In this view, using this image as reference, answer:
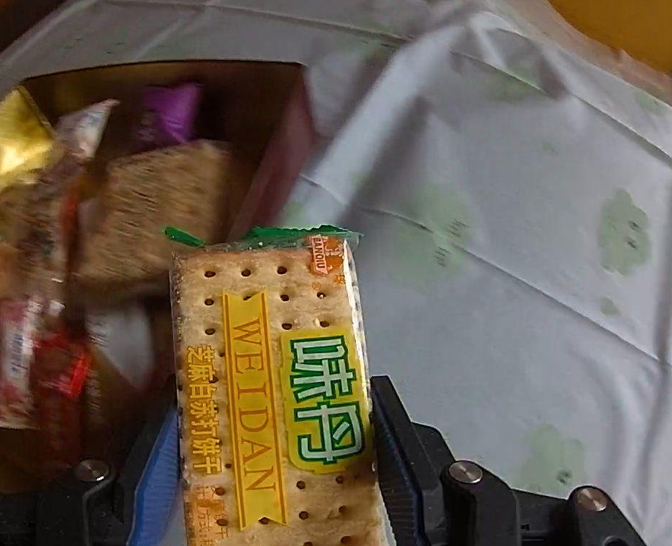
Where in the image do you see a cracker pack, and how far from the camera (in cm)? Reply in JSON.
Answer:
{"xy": [273, 310], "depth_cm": 10.8}

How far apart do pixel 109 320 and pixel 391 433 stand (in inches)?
6.62

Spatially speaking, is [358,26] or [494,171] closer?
[494,171]

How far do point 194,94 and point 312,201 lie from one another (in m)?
0.116

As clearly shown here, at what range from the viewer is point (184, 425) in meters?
0.095

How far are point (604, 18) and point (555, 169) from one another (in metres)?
0.659

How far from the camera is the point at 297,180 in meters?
0.258

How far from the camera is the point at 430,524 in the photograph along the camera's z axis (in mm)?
69

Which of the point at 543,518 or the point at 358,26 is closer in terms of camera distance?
the point at 543,518

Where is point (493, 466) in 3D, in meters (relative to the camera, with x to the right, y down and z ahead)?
(0.076, 0.090, 0.187)

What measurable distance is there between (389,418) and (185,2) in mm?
493

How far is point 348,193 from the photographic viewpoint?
0.876ft

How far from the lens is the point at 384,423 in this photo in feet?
0.323

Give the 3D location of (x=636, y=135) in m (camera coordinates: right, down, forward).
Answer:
(0.240, -0.104, 0.279)

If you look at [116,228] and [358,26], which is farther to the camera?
[358,26]

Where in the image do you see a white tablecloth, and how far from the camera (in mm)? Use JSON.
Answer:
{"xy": [612, 267], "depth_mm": 233}

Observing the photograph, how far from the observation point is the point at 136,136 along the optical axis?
0.890 feet

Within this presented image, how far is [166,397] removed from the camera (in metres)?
0.099

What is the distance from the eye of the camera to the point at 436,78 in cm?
30.7
